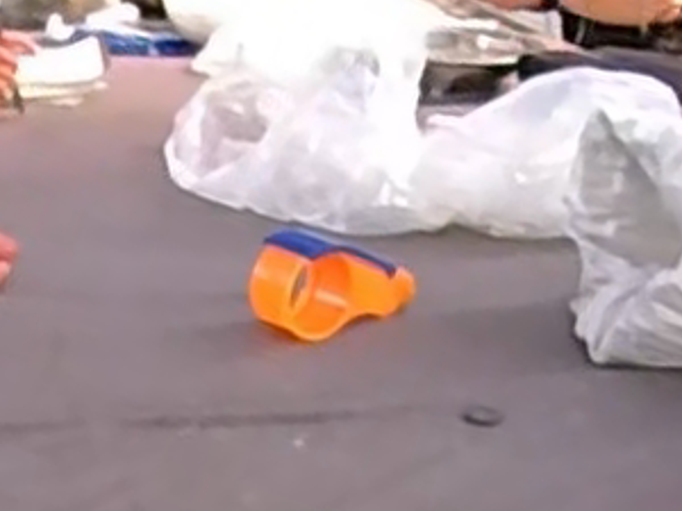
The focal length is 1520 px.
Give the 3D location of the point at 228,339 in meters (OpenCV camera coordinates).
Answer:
(-0.092, 0.069, 1.247)

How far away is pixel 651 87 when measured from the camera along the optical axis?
1518mm

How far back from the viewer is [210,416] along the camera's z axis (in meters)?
1.096

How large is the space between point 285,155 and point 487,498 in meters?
0.640

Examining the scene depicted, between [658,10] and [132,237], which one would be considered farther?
[658,10]

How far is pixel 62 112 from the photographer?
192.9 centimetres

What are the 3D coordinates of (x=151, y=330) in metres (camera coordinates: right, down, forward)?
(-0.157, 0.062, 1.257)

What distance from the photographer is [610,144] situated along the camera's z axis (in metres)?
1.263

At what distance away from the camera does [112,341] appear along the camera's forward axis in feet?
4.044

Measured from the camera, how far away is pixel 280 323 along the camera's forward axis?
1.260 meters

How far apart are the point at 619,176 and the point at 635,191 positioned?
0.064ft

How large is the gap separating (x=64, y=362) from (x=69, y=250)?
0.285 meters

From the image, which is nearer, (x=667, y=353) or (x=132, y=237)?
(x=667, y=353)

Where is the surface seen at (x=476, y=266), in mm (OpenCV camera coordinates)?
(127, 11, 1430)

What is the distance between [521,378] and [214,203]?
500 millimetres

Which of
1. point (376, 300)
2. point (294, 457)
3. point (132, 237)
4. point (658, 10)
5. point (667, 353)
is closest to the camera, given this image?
point (294, 457)

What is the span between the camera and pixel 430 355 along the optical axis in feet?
4.031

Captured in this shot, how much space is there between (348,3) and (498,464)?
160.2cm

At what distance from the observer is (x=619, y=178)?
4.174 ft

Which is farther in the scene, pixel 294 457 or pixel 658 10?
pixel 658 10

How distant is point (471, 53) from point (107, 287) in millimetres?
977

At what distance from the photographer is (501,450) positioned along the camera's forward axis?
3.457 ft

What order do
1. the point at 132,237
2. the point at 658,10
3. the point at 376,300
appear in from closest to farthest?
the point at 376,300 → the point at 132,237 → the point at 658,10
